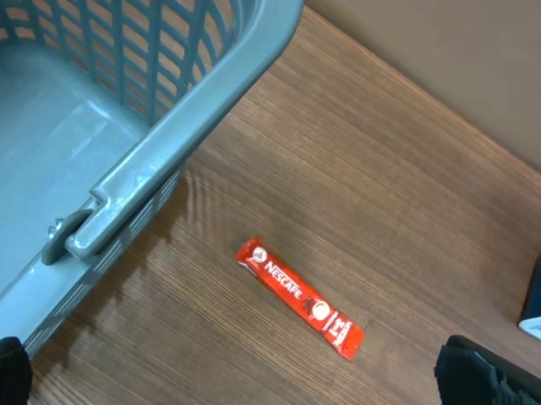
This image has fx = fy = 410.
Tell me if the basket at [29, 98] is further right than the fingers.
=> no
How far forward is the basket, measured from the fingertips along where the gripper points? Round it.
=> 35 cm from the fingertips.
Exercise: find the lateral displacement from the fingertips to the slim red foil snack stick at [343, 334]. Round it.
=> Estimate: 11 cm right.
